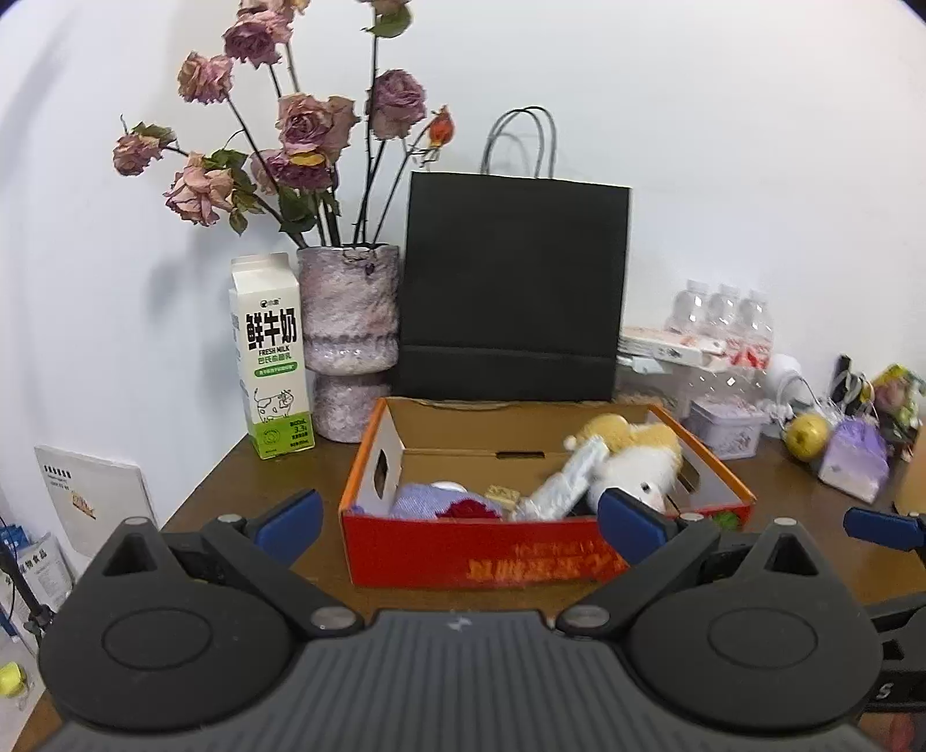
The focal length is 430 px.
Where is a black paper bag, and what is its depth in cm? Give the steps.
Location: (513, 286)
Edges: (402, 282), (621, 299)
Size in the image = √((621 - 402)² + (299 - 282)²) = 220 px
Actual size ≈ 25.1 cm
Distance = focal length · actual size / size in the image = 430 · 25.1 / 220 = 49.1 cm
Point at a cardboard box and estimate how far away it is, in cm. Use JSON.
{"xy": [477, 445], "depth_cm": 51.2}
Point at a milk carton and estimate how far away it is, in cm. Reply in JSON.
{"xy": [265, 293], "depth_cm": 42.8}
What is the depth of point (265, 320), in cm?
43.5
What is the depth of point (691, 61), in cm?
45.6
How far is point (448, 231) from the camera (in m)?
0.460
